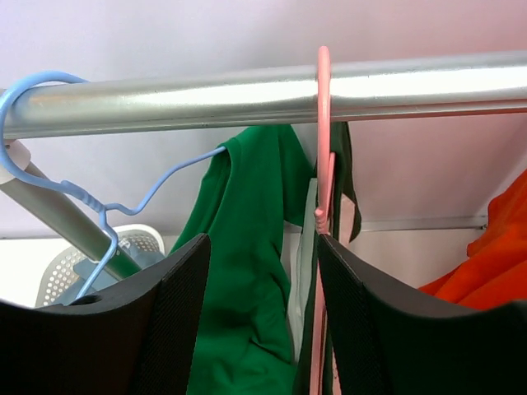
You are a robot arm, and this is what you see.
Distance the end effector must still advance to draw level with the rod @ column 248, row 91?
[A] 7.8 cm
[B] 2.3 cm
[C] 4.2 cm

B

